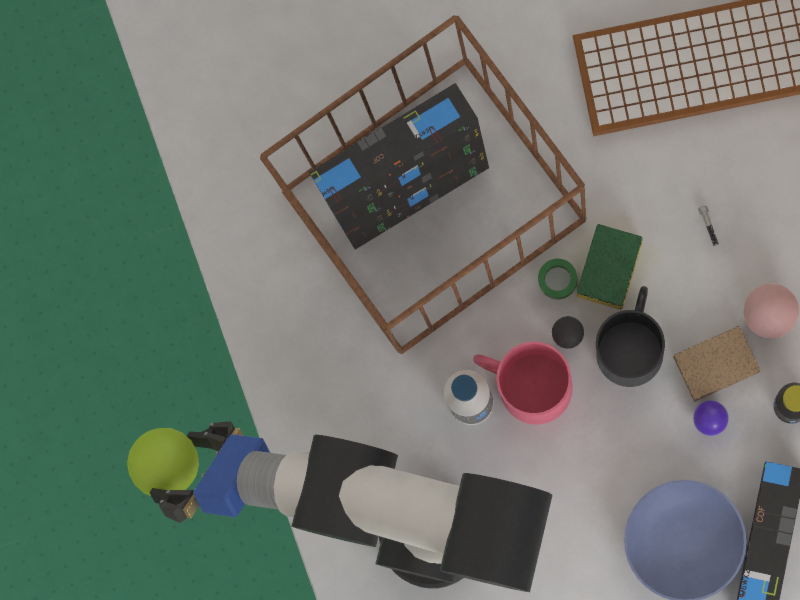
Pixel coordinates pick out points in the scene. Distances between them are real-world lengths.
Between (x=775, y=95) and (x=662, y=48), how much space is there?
0.496 ft

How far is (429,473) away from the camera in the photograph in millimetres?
3197

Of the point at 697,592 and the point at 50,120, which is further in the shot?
the point at 50,120

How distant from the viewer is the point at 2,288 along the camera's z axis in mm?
4089

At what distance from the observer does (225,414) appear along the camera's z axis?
4.03 metres

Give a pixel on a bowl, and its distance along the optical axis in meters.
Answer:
[685, 540], 3.156 meters

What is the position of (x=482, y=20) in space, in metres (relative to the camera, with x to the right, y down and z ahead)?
(0.104, -0.352, 3.277)

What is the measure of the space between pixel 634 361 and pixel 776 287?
0.644 feet

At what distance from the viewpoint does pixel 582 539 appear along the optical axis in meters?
3.17

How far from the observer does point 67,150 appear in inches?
161.97

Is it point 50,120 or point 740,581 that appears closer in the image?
point 740,581

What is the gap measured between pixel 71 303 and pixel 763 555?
1386 millimetres

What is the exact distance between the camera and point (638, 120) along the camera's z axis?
3.23 meters

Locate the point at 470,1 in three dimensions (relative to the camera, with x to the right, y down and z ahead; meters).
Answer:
(0.089, -0.376, 3.282)

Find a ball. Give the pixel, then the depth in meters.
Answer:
(710, 418), 3.137 meters

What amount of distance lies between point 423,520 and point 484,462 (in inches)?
18.15

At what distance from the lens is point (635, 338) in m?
3.20

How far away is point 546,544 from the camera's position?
3173mm

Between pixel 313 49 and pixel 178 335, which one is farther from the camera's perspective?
pixel 178 335
